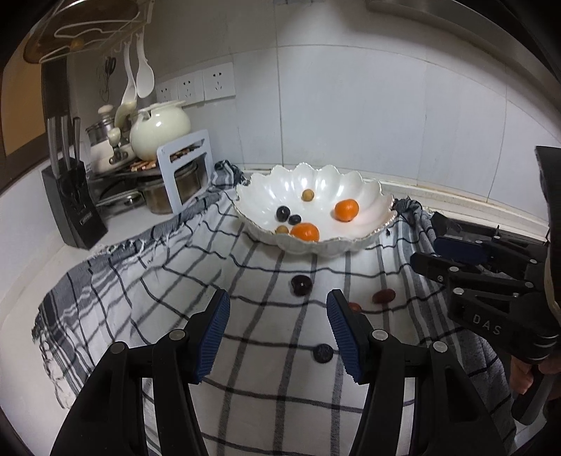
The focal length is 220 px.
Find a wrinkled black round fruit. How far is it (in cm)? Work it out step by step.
Pixel: (301, 284)
Opposite edges: (299, 275), (305, 295)
Size in the image = sqrt((305 - 299)^2 + (295 - 275)^2) = 21 px
Real size ≈ 2.8 cm
Distance = focal length * real size / size in the image = 220 * 2.8 / 21 = 29.3 cm
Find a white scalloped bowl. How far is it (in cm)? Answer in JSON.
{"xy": [259, 198], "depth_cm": 42.2}
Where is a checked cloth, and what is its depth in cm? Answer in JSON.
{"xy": [265, 398], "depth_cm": 17.0}
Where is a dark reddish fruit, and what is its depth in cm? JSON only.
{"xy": [384, 296], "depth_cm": 24.8}
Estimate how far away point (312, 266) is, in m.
0.317
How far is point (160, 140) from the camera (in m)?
0.385
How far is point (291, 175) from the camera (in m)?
0.470
